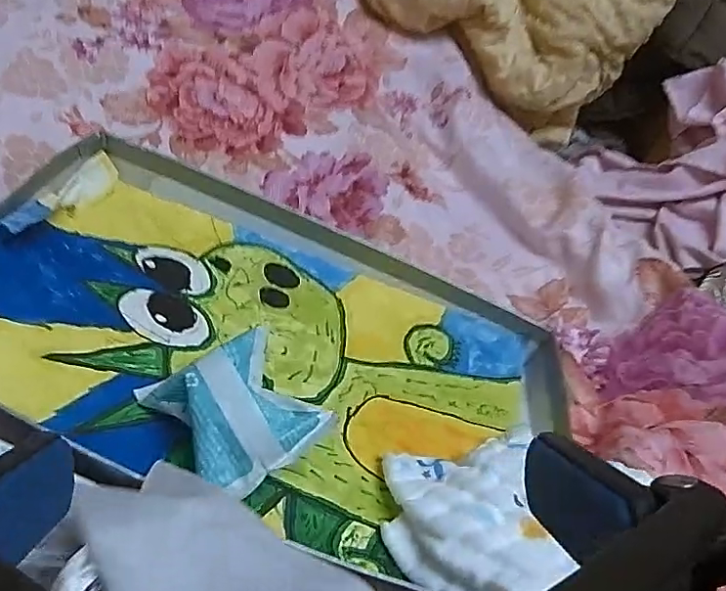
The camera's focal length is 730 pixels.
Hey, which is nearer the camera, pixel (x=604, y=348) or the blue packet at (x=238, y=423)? The blue packet at (x=238, y=423)
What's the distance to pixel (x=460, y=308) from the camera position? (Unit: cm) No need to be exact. 51 centimetres
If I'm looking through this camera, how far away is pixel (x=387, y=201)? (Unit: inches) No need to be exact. 24 inches
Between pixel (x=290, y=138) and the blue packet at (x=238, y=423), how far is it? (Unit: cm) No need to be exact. 36 centimetres
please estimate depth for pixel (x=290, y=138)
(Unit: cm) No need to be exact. 62 centimetres
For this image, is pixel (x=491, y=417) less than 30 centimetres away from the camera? No
